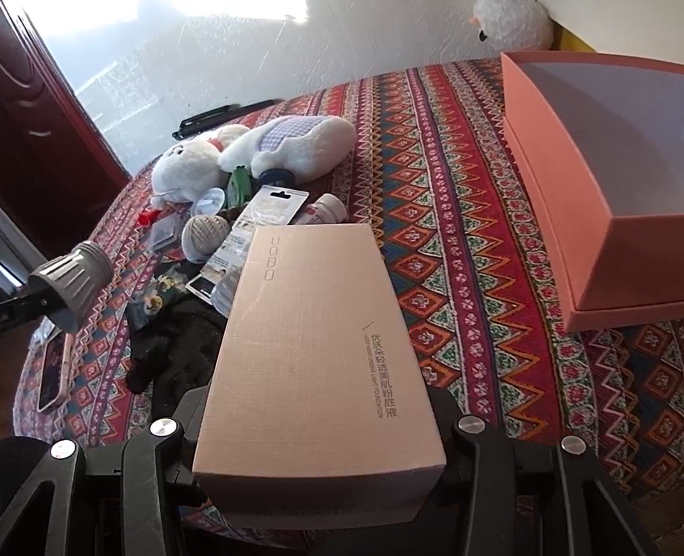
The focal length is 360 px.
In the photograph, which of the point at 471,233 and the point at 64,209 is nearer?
the point at 471,233

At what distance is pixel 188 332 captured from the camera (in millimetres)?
382

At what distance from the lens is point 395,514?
7.7 cm

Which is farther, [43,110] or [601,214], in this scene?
[43,110]

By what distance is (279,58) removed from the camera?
79.1 cm

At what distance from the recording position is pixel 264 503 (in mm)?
69

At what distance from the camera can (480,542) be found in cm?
4.6

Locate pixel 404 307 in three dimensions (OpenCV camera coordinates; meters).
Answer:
(0.059, 0.028, 0.339)

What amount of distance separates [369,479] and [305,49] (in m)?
0.94

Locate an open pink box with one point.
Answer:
(674,222)

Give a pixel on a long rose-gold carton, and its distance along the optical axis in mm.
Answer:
[314,339], 100 mm

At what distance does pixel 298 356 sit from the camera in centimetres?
9.4

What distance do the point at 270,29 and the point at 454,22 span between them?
18.06 inches

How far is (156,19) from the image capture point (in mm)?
677

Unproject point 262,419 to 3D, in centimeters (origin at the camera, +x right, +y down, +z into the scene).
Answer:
(-1.8, 3.2, 7.5)

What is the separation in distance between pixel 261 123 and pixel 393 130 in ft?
1.17

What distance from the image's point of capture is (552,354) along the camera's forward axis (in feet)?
0.86

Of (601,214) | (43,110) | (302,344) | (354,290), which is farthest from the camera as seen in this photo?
(43,110)

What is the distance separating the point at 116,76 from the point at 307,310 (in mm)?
1136
